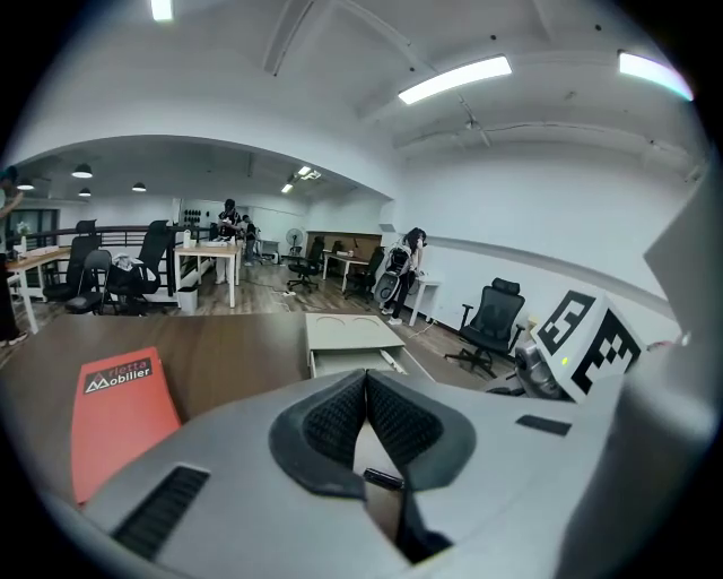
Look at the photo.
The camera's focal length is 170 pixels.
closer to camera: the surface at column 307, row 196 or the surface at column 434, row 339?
surface at column 434, row 339
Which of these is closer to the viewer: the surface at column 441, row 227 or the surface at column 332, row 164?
surface at column 332, row 164
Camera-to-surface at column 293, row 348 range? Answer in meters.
0.39
